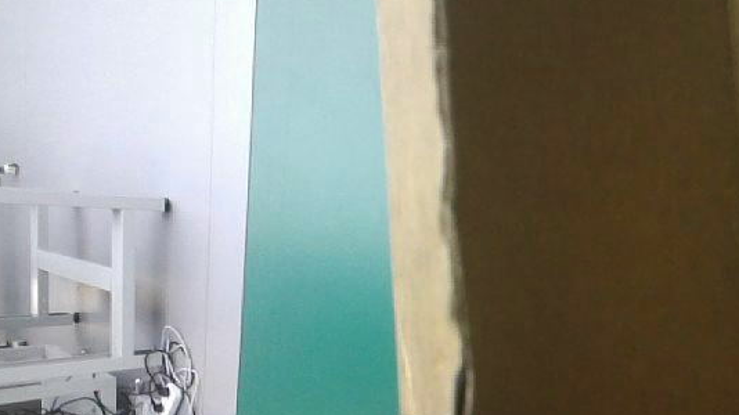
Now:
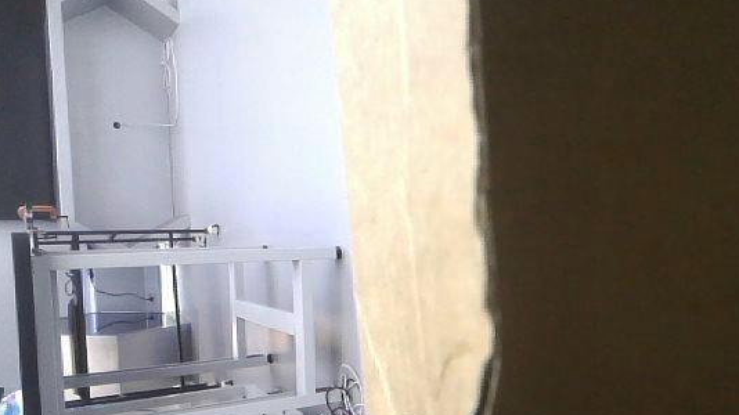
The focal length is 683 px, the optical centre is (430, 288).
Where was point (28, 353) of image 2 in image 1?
out of view
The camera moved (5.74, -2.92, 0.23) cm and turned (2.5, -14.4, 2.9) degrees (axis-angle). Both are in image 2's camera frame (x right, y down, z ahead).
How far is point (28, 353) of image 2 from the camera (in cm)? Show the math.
Match in image 1: out of view, so can't triangulate
Depth ≈ 279.0 cm
